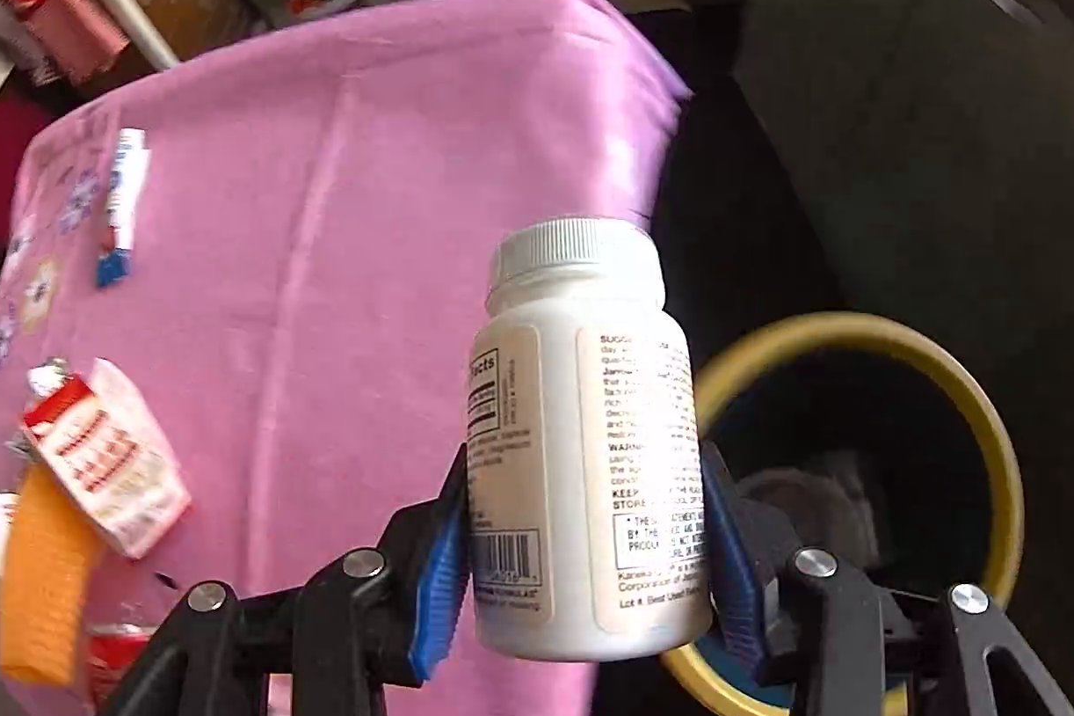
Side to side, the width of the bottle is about 4.2 centimetres.
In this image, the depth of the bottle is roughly 8.9 centimetres.
